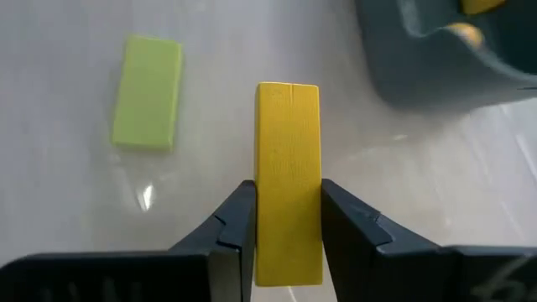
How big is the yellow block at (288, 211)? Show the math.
Physical size ≈ 7.4 cm
Opposite edges: (287, 84), (289, 285)
Size in pixels = √((289 - 287)² + (285 - 84)²) = 201 px
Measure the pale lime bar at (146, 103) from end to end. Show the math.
Physical size ≈ 6.2 cm
Opposite edges: (141, 146), (155, 39)
Size in pixels = √((155 - 141)² + (146 - 39)²) = 108 px
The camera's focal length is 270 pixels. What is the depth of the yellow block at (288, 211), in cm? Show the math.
Distance from the camera = focal length · physical size / size in pixels = 270 · 7.4 / 201 = 9.9 cm
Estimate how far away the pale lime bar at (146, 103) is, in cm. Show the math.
Distance from the camera = focal length · physical size / size in pixels = 270 · 6.2 / 108 = 15.5 cm
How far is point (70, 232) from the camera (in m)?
0.14
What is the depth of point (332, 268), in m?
0.09
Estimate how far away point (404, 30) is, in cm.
14.2
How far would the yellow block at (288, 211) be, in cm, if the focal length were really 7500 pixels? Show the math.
Distance from the camera = focal length · physical size / size in pixels = 7500 · 7.4 / 201 = 276.1 cm
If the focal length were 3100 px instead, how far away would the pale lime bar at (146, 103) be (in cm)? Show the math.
Distance from the camera = focal length · physical size / size in pixels = 3100 · 6.2 / 108 = 178.0 cm
